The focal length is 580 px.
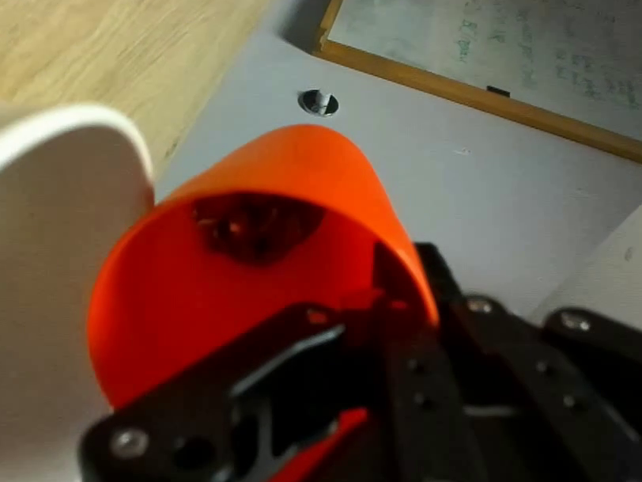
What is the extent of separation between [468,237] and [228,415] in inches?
40.69

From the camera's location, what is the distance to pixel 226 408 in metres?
0.093

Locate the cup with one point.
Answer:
[300, 154]

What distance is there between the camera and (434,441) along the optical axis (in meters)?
0.080

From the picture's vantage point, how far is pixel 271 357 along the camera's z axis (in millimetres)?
106

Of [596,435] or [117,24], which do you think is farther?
[117,24]

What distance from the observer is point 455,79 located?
1281 mm

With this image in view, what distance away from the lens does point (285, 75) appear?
1.174 m

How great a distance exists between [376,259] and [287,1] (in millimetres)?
1274

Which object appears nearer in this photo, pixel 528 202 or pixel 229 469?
pixel 229 469

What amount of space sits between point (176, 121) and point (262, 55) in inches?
32.36

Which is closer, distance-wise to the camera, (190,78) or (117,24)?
(117,24)

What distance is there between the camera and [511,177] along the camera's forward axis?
1.191 metres

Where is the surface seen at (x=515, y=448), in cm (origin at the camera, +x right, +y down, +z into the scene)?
(2.9, 3.1, 9.1)

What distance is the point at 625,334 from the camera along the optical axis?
0.393ft

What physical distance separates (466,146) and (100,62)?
3.384 ft

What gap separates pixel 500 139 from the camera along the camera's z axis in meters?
1.240

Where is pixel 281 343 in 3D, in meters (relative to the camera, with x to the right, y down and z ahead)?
(-0.008, 0.020, 0.111)
